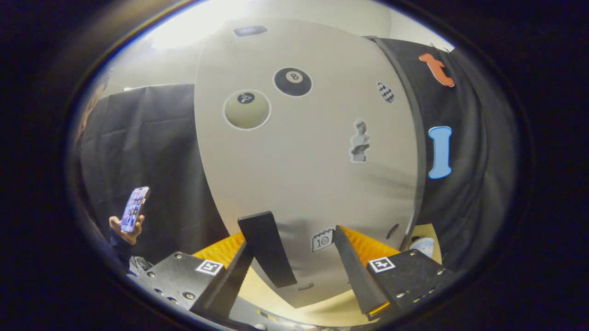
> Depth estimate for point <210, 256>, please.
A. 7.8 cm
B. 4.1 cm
A
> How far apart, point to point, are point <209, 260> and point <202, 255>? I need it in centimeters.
0.9 cm
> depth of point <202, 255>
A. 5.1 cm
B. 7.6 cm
B
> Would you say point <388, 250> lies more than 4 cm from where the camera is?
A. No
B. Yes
B
